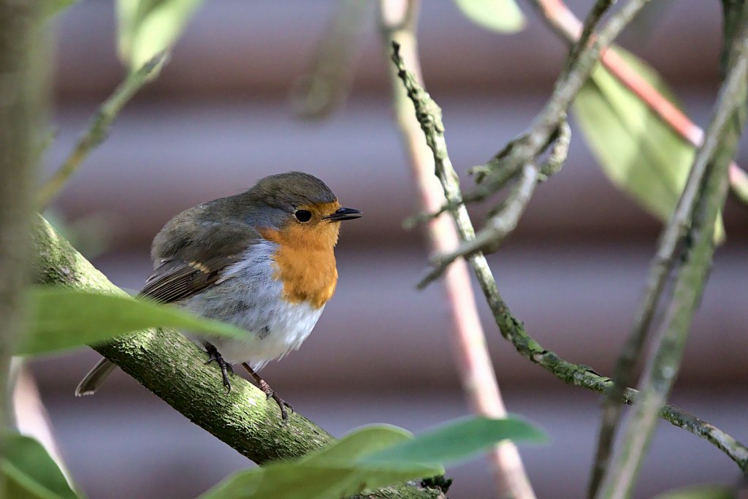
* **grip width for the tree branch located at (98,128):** 0.008 m
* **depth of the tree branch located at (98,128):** 0.510 m
